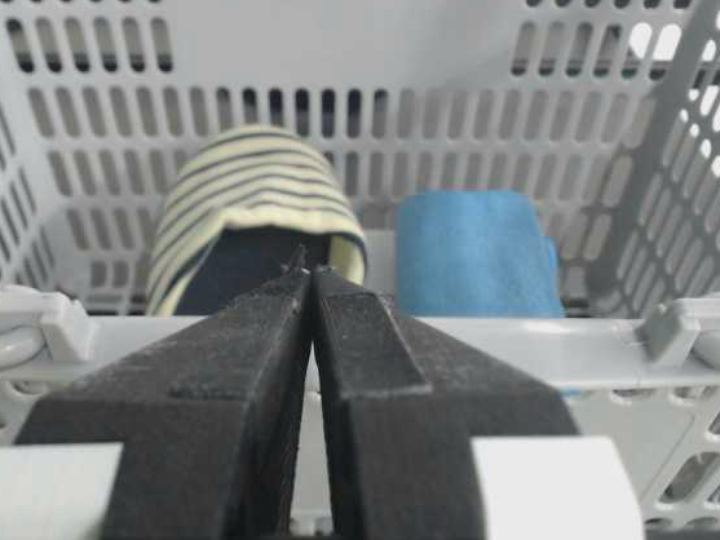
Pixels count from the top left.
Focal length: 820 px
The distance between the lens and point (362, 66) is 0.515 meters.
Point (323, 40) sits 0.502 meters from the camera.
Point (85, 140) is farther from the camera than point (441, 203) by 0.075 meters.
The estimated depth of point (191, 60) from the camera is 0.508 meters.
Relative to the camera, point (106, 89) sits at a depth of 0.520 meters.
